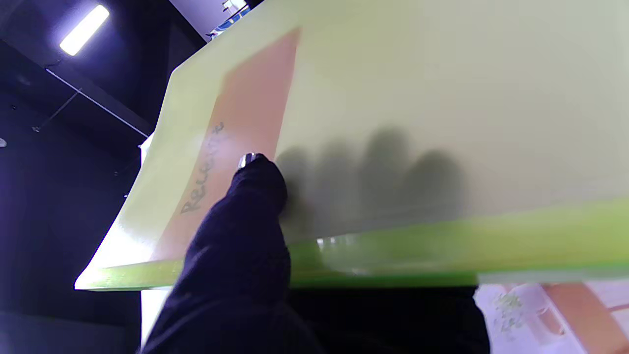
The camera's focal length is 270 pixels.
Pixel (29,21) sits 2.4 m from the camera.
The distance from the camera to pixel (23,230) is 2.1 m.
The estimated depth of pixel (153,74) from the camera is 3.7 m.
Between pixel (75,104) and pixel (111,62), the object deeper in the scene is pixel (111,62).
